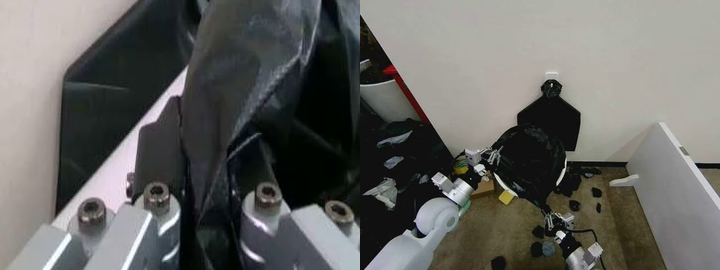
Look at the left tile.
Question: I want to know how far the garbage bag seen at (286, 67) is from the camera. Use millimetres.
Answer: Looks like 103 mm.

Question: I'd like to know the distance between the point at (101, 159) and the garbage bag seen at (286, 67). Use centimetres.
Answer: Approximately 28.5 cm.

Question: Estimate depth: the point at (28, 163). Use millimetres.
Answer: 328 mm from the camera.

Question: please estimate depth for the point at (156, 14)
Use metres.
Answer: The camera is 0.338 m from the point at (156, 14).

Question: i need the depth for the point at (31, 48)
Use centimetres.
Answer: The depth is 29.5 cm.

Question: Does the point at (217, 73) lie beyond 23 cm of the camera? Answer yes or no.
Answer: no

